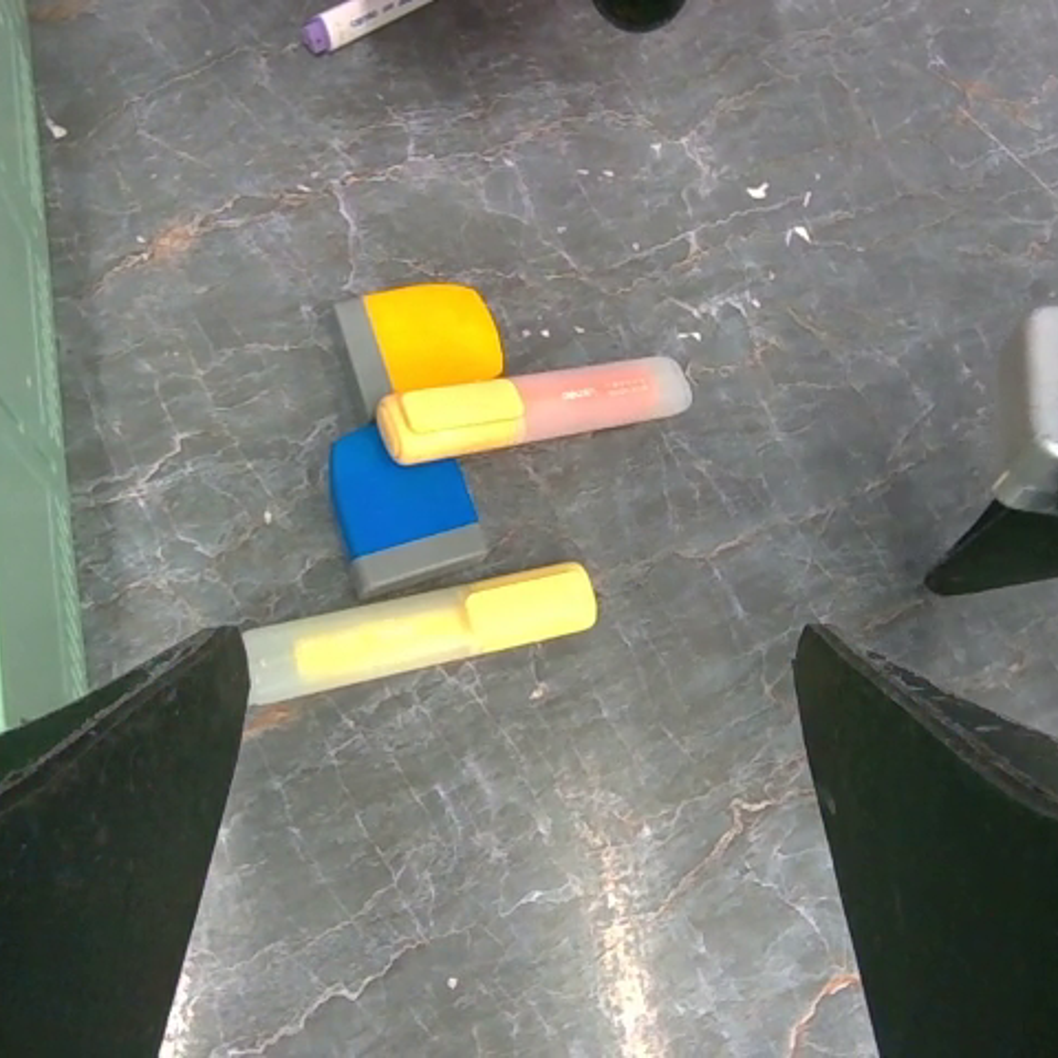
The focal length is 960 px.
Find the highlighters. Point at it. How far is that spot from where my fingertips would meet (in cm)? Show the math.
Where the fingertips would meet: at (520, 651), depth ≈ 14.9 cm
Highlighters: at (422, 629), depth ≈ 30.3 cm
Forward = object depth − fingertip depth = 30.3 − 14.9 = 15.4 cm
Right of the fingertips ≈ -3.3 cm
Down from the fingertips ≈ 1.2 cm
Straight-line distance = √(forward² + right² + down²) = √(15.4² + (-3.3)² + 1.2²) = 15.8 cm
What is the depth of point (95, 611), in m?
0.29
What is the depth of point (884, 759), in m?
0.11
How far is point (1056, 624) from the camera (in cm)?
37.7
